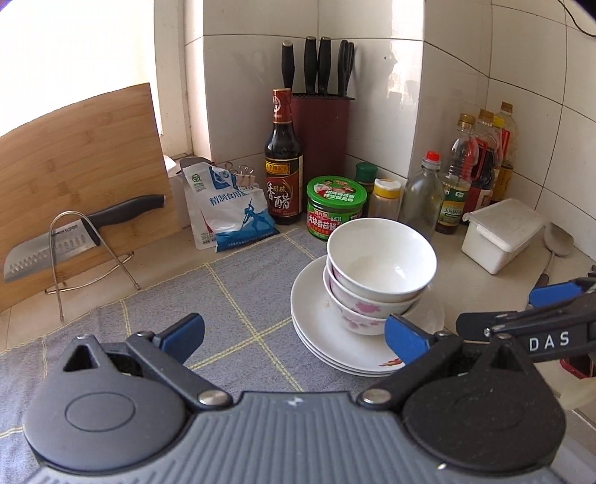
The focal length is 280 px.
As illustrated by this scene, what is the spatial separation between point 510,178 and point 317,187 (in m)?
0.622

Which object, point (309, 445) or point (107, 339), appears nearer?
point (309, 445)

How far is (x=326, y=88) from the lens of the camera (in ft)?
1.581

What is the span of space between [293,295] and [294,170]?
236 millimetres

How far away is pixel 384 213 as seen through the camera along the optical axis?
1.520ft

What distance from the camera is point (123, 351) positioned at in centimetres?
8.2

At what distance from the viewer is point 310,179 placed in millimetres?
504

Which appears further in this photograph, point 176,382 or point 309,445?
point 176,382

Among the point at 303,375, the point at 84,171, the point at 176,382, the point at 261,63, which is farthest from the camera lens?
the point at 261,63

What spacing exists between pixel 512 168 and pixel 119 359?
0.852 meters

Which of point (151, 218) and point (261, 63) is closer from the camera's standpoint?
point (151, 218)

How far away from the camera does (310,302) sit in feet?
1.068

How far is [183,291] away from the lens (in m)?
0.373

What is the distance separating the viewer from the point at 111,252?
339 mm

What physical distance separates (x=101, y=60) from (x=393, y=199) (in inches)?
25.14

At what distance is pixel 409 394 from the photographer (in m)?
0.060

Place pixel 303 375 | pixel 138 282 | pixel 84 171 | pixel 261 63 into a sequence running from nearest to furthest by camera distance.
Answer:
pixel 303 375, pixel 84 171, pixel 138 282, pixel 261 63

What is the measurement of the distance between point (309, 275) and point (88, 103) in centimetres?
41.5

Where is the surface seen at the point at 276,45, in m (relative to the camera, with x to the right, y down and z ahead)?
(-0.037, -0.392, 0.428)

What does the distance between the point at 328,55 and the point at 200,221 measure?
39.8 centimetres

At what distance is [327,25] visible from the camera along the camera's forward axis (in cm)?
43.4

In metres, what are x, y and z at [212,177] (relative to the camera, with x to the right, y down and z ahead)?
(-0.139, -0.121, 0.443)

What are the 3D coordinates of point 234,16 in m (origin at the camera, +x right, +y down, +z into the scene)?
(-0.106, -0.408, 0.351)
